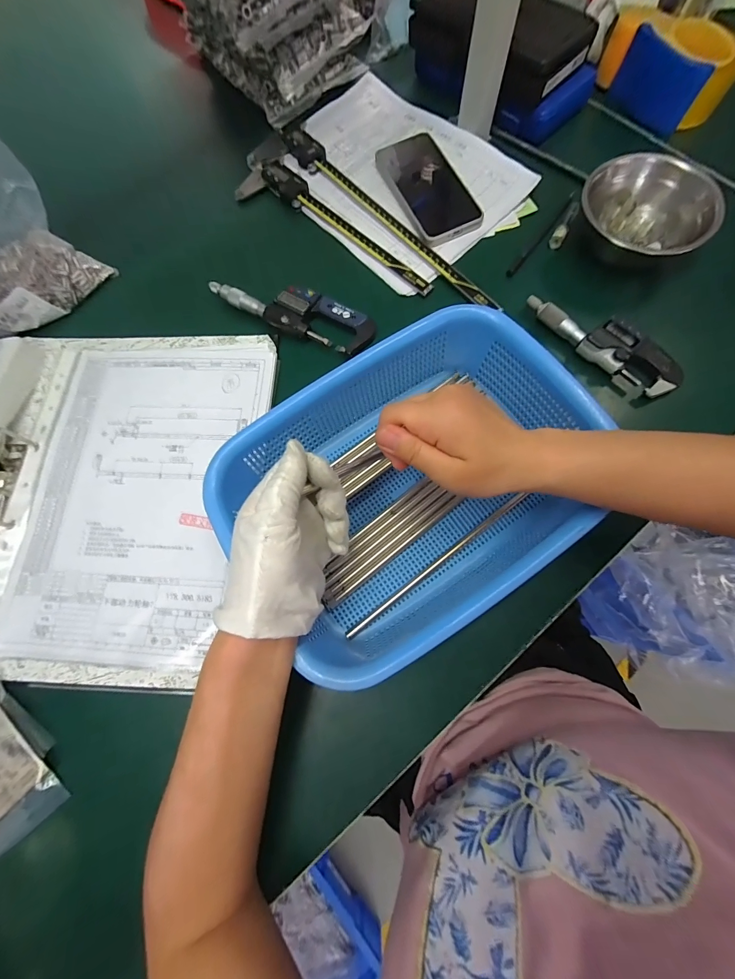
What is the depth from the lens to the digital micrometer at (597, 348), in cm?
36.0
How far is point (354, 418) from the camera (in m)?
0.259
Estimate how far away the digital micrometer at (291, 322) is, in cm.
37.9
